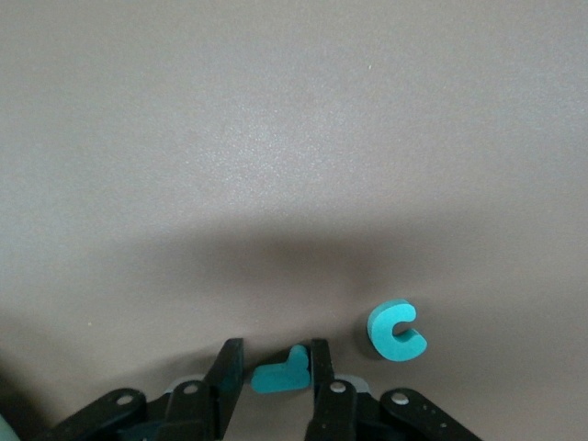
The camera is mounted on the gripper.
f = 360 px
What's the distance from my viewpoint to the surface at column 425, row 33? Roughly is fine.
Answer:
about 15 cm
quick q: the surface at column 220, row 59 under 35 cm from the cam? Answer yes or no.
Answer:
yes
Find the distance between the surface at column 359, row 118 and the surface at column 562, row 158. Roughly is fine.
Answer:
about 9 cm
